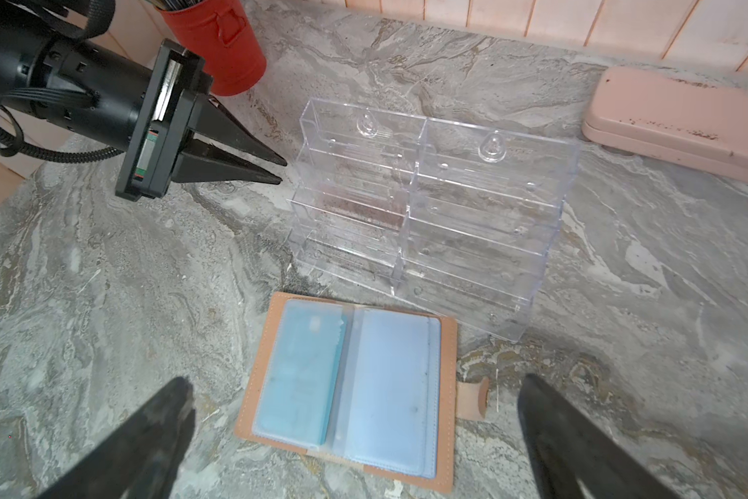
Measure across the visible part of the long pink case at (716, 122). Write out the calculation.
Actual size ≈ 7.1 cm
Opposite edges: (707, 171), (724, 87)
Size in pixels = √((724 - 707)² + (171 - 87)²) = 86 px
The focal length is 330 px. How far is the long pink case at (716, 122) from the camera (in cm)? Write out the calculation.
Depth = focal length × actual size / size in pixels = 330 × 7.1 / 86 = 27.2 cm
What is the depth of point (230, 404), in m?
0.272
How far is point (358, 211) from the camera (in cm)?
33.7
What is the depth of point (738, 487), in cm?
19.6
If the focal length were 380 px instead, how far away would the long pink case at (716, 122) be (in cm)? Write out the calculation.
Depth = focal length × actual size / size in pixels = 380 × 7.1 / 86 = 31.4 cm
